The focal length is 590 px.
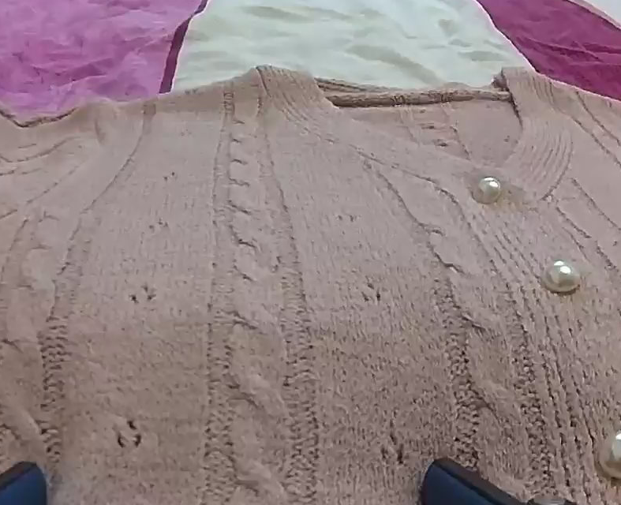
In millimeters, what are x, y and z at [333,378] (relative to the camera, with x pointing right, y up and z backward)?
(6, -33, -153)

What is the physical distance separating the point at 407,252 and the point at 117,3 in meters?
0.563

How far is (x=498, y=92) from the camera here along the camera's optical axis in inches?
14.19

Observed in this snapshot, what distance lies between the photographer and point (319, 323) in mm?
168

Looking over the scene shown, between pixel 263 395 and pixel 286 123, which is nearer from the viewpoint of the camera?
pixel 263 395

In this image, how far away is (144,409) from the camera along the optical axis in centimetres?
14.3

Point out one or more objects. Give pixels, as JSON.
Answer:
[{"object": "pink cable-knit cardigan", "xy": [266, 285]}]

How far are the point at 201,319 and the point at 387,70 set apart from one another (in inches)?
11.69

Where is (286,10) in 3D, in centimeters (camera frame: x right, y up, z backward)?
(-1.8, 23.1, -52.5)

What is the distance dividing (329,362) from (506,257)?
0.083 meters

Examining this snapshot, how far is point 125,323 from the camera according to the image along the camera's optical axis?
0.543 ft

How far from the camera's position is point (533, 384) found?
0.501 feet

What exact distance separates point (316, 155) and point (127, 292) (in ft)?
0.430

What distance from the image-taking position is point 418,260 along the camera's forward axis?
19.6 cm

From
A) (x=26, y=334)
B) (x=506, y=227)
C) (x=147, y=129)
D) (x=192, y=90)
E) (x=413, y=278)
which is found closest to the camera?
(x=26, y=334)

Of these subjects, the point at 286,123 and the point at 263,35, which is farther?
the point at 263,35

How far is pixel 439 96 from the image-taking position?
1.147 feet

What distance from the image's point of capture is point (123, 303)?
17.3 cm
